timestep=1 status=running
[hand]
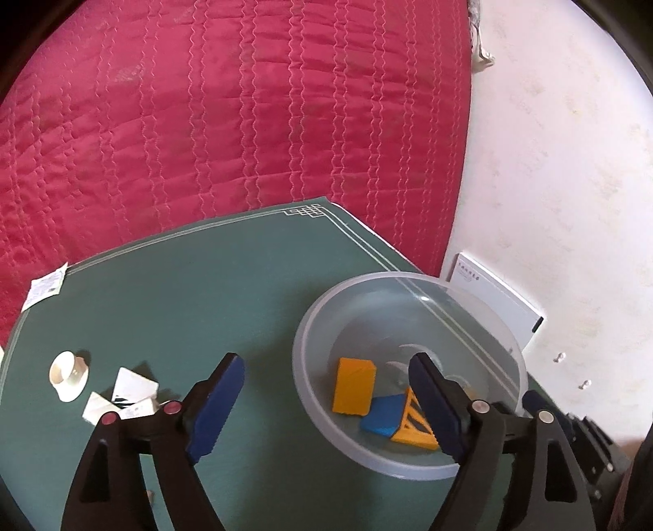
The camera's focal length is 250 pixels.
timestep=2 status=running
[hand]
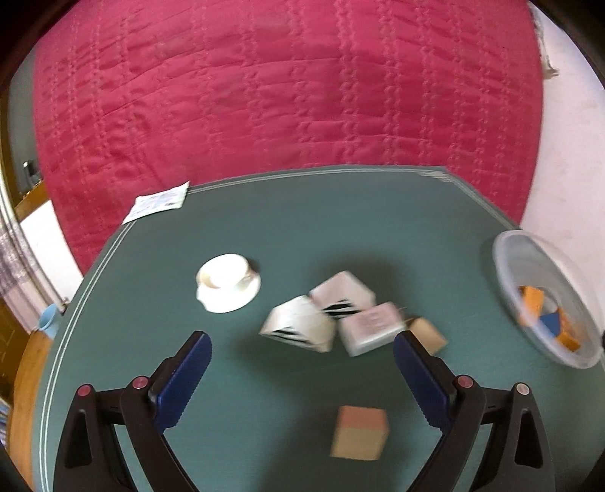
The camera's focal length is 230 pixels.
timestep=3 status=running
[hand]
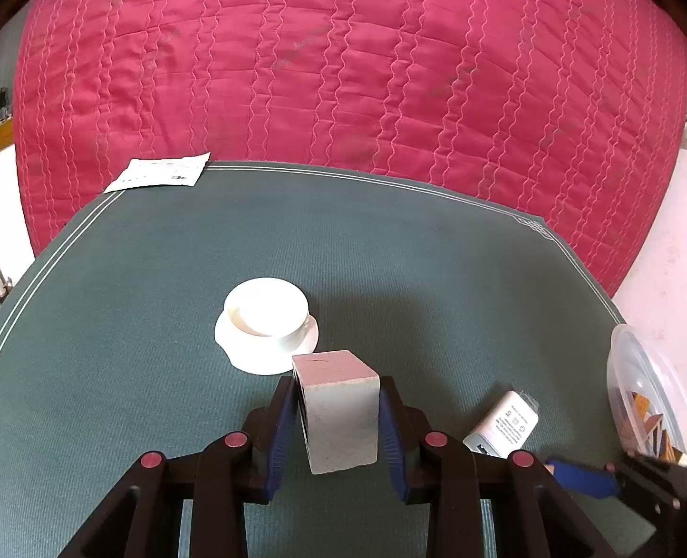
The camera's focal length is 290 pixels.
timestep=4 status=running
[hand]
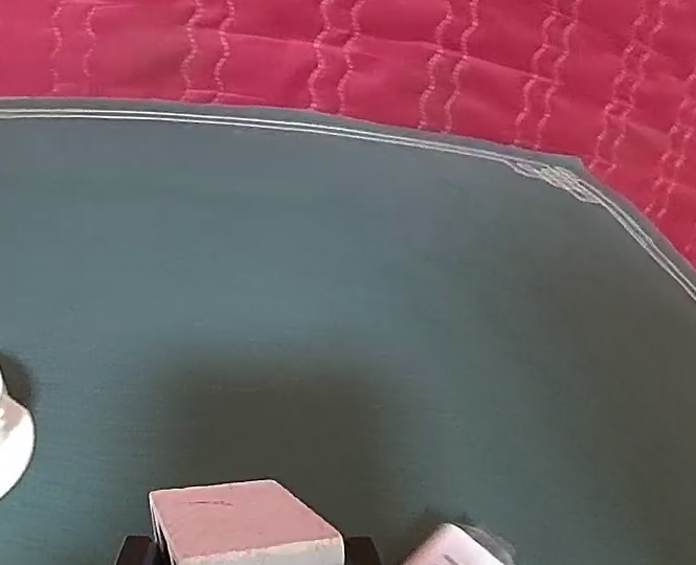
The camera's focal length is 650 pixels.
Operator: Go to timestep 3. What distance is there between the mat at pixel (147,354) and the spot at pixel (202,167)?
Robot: 30.9 centimetres.
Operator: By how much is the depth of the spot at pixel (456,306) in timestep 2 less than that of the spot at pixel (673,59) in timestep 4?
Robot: 38.3 centimetres.
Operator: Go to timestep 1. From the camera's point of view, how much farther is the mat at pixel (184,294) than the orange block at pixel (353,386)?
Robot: 10.8 centimetres.
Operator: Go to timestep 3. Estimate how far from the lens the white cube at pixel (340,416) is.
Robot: 10.1 centimetres.
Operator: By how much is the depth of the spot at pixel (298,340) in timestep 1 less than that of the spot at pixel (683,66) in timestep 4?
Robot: 37.6 centimetres.
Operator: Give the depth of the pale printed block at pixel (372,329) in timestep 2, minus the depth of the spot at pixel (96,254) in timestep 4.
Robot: -11.1 centimetres.
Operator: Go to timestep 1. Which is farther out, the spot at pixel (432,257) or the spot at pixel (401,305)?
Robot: The spot at pixel (432,257).
